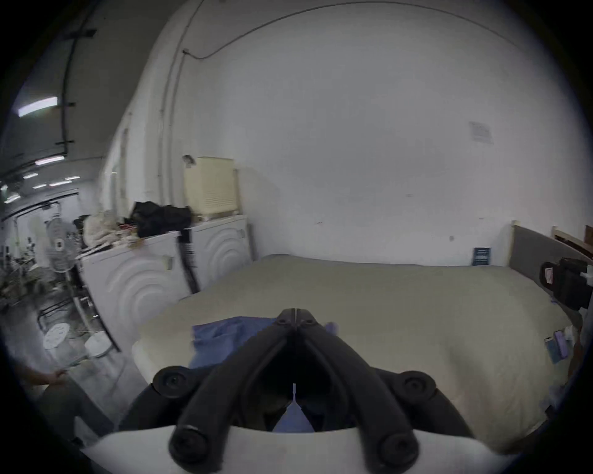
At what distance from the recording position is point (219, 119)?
143.0cm

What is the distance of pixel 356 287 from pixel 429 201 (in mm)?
741

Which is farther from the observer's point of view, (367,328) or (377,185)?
(377,185)

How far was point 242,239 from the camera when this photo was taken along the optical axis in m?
1.314

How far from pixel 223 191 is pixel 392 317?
1.348 m

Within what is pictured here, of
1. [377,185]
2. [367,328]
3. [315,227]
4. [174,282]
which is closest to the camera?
[367,328]

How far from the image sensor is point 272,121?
4.003 feet

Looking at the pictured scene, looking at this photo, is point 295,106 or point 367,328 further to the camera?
point 295,106

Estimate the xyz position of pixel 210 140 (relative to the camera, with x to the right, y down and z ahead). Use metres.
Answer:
(-0.924, -1.034, 1.535)

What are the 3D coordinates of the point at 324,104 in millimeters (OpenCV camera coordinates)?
(200, -975, 1026)

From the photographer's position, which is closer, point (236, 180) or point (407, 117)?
point (407, 117)

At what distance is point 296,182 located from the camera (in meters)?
1.266

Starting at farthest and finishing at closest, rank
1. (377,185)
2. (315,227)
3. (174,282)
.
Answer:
1. (315,227)
2. (377,185)
3. (174,282)

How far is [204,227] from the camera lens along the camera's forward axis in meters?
0.974

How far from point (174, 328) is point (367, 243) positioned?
118.9 cm

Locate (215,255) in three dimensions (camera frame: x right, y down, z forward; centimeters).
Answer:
(-53.1, 11.4, 106.0)

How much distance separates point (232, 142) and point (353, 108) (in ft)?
3.625

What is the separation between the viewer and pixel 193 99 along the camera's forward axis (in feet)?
4.808

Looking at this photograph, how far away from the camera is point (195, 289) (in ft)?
2.968

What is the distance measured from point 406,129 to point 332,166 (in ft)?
1.931

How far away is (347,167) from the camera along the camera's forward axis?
1.087 meters

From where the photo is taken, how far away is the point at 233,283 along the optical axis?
899mm

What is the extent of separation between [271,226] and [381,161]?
0.981 m
